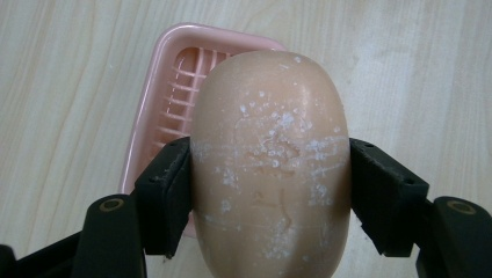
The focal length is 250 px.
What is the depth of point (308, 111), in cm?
7.4
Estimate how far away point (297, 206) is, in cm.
7.2
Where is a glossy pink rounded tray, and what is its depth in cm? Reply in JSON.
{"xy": [194, 46], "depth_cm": 16.0}
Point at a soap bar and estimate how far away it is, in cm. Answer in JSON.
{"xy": [270, 150], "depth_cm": 7.2}
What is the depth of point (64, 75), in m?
0.182
